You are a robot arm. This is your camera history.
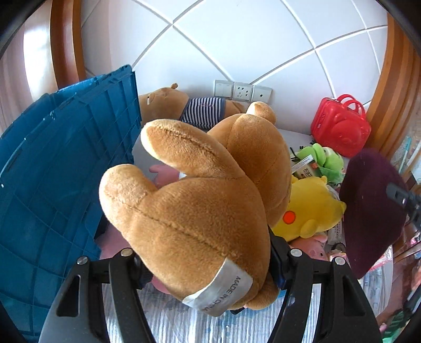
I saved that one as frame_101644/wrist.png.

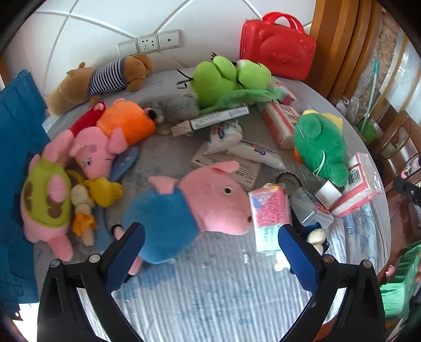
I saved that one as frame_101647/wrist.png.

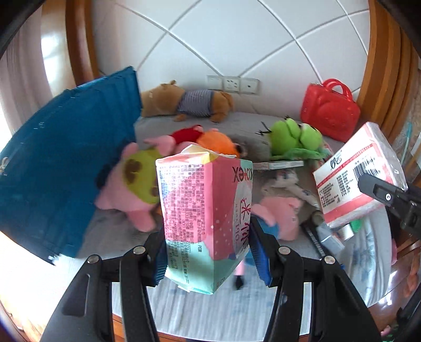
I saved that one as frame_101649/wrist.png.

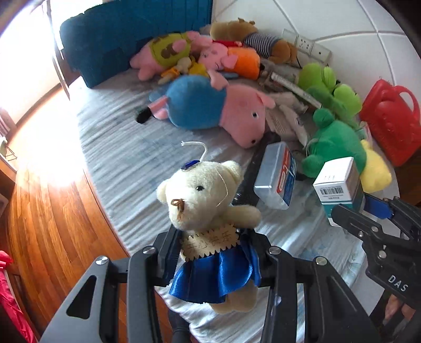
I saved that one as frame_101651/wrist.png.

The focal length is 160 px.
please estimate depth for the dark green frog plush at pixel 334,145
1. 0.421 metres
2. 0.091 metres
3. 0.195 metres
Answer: 3.
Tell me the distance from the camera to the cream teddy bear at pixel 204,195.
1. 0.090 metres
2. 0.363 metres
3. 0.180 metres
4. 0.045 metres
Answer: 1.
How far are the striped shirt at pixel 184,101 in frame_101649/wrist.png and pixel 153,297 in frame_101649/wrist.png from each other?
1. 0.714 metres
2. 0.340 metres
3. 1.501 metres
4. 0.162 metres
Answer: 1.
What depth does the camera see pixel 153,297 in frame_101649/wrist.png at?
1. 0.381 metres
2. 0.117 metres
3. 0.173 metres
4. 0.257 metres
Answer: 4.
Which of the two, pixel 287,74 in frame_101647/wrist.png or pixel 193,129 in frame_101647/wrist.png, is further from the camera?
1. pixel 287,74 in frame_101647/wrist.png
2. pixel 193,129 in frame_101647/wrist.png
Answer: 1.
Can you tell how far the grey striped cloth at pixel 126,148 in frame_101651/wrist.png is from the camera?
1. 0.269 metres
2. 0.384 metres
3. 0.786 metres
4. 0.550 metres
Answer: 1.
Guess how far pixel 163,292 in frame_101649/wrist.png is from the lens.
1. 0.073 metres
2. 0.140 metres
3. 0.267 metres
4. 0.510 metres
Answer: 3.
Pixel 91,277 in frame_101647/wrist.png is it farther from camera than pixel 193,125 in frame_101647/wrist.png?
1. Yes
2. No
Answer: 2.
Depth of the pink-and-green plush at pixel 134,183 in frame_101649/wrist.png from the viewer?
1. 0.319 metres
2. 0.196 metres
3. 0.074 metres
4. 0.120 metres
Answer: 1.
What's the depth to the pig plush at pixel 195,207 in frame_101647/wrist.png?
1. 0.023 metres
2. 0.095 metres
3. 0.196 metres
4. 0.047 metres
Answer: 3.
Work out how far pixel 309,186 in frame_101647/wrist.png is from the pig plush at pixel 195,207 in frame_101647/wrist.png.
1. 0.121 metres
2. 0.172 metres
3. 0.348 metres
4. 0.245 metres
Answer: 4.
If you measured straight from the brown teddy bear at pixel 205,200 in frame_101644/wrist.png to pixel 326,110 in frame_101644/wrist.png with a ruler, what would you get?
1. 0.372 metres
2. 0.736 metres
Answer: 2.
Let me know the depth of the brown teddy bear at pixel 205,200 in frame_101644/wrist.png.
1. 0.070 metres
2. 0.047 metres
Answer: 1.
